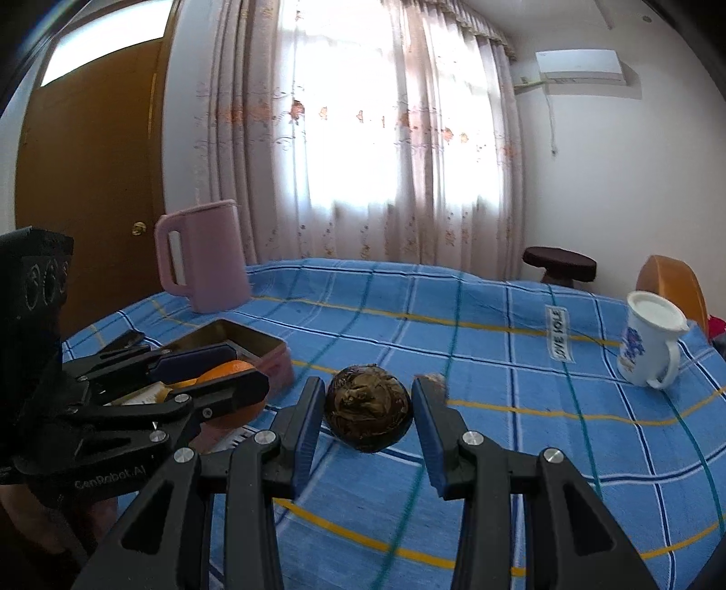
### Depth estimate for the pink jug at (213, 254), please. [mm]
around 470 millimetres

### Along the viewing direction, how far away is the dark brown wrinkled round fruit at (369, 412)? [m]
around 0.107 metres

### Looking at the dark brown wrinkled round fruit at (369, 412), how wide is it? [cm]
around 3.9 centimetres

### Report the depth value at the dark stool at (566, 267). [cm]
around 155.3 centimetres

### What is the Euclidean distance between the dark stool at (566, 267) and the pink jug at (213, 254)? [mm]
around 2010 millimetres

